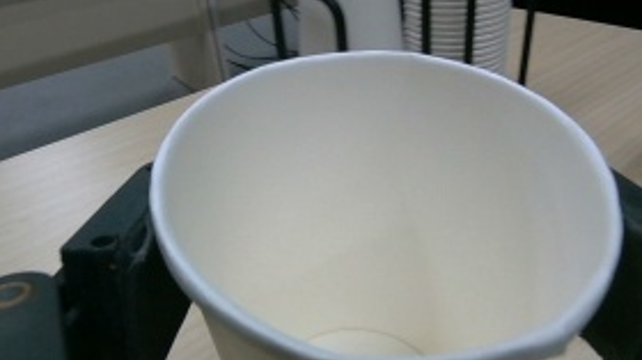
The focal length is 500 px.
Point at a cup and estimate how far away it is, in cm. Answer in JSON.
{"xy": [384, 216], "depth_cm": 10.8}
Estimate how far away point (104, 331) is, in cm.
6.9
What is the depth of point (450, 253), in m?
0.102
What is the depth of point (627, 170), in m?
0.309
